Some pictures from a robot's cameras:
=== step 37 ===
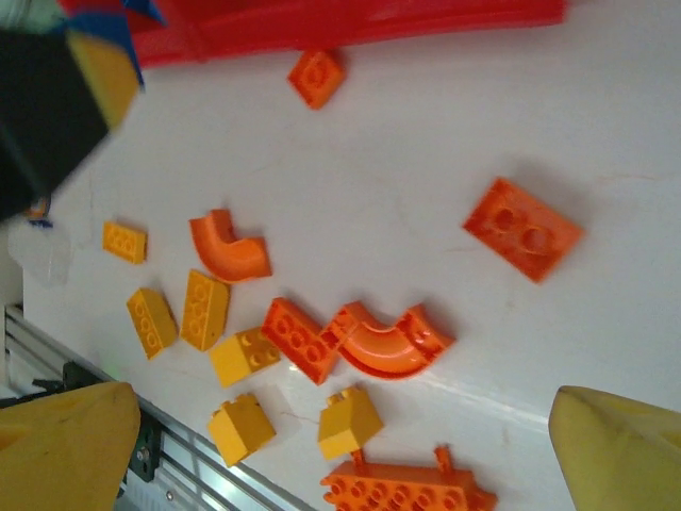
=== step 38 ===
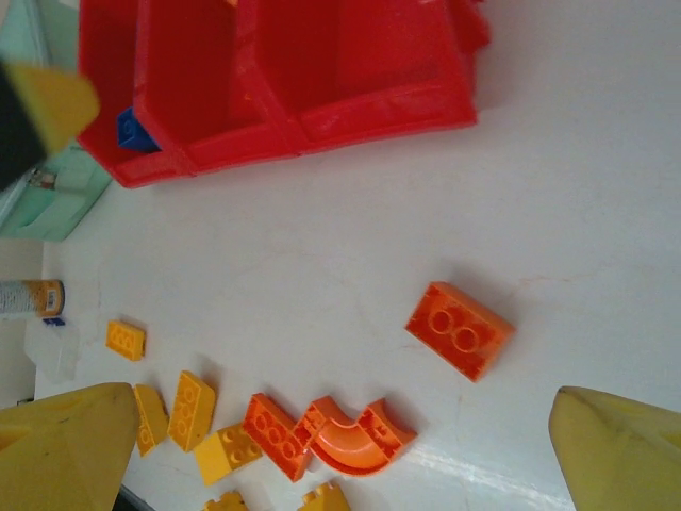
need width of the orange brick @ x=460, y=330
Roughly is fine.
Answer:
3 centimetres
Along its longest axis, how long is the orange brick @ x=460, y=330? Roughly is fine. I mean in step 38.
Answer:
5 centimetres
